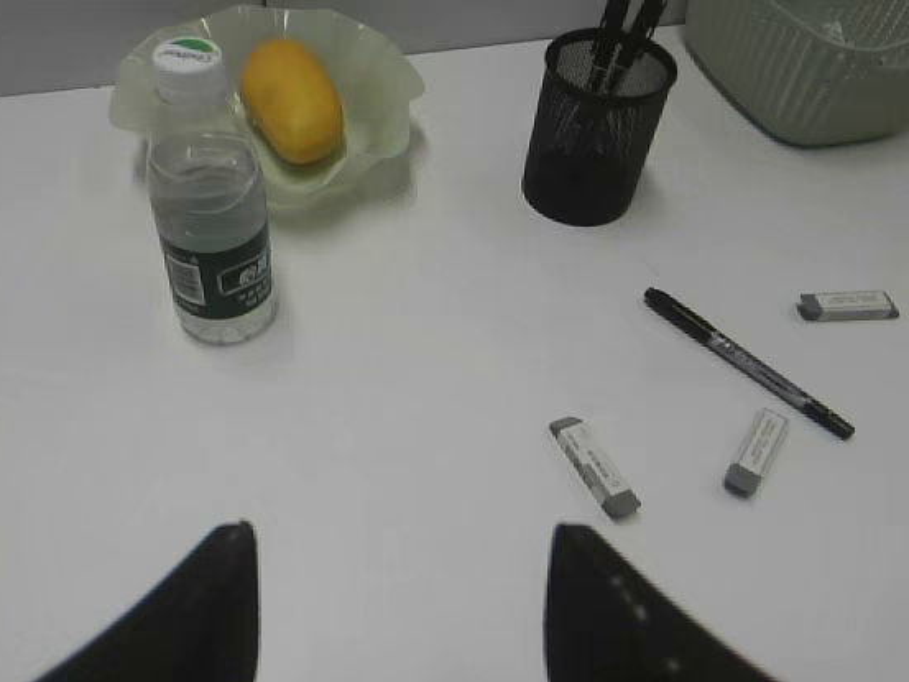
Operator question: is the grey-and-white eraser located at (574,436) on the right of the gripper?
Yes.
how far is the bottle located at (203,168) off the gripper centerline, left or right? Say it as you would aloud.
Nine centimetres left.
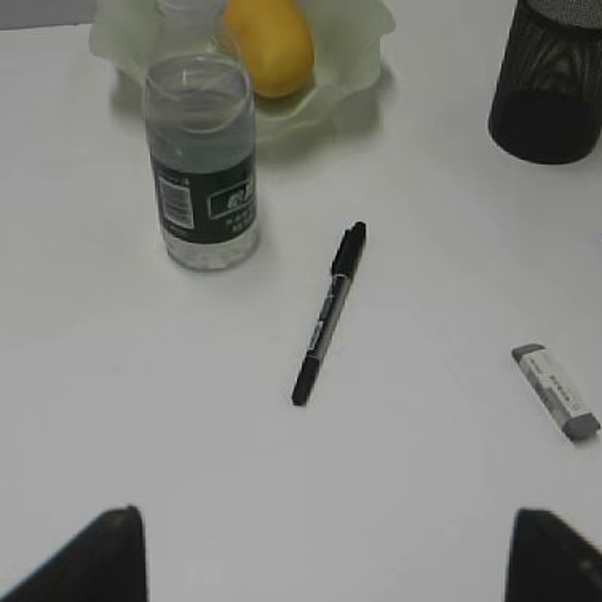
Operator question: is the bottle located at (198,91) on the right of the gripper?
No.
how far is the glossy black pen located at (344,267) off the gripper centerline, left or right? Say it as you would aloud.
Two centimetres right.
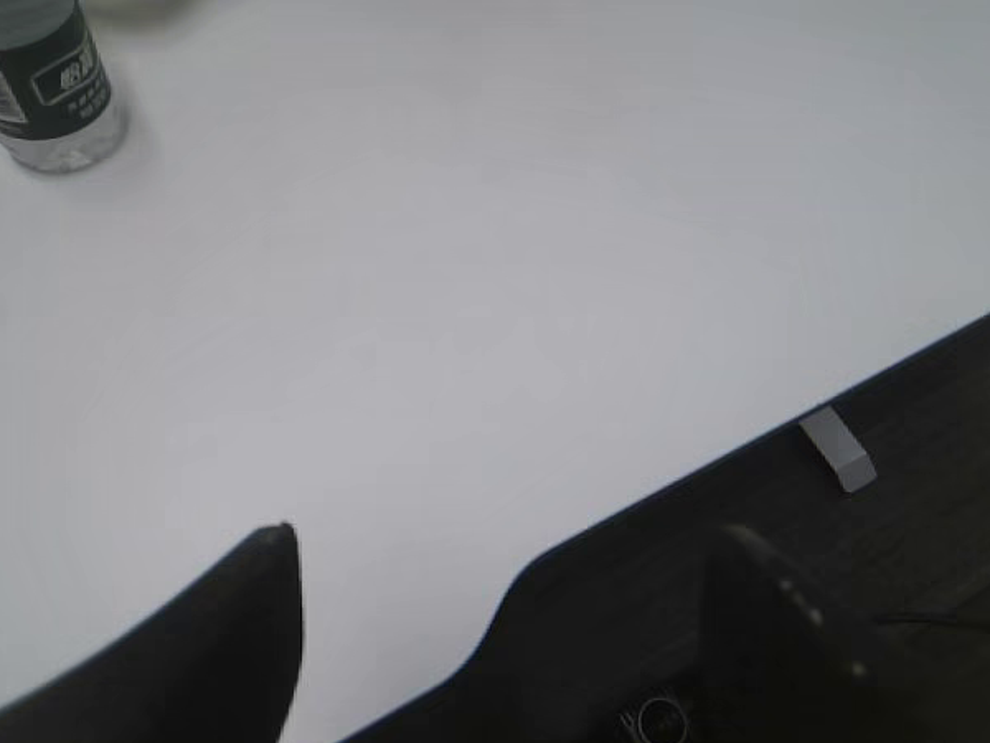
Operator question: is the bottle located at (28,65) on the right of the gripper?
No.
